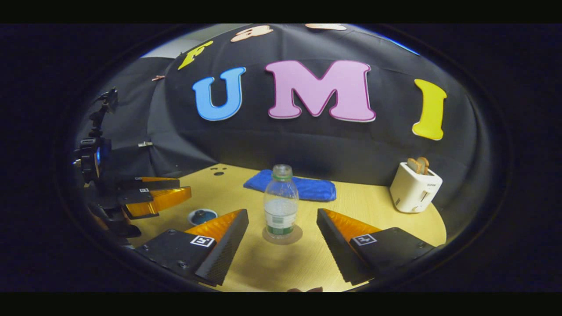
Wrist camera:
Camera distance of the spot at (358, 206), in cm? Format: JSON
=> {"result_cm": 42.7}
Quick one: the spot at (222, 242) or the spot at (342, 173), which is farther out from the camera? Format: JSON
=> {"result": "spot at (342, 173)"}
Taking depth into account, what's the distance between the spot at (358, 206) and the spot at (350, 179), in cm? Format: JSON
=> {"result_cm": 20.0}
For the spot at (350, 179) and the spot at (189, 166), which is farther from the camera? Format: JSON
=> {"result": "spot at (189, 166)"}
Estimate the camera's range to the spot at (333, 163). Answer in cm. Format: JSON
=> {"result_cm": 57.2}
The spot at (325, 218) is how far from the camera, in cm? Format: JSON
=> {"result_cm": 12.0}
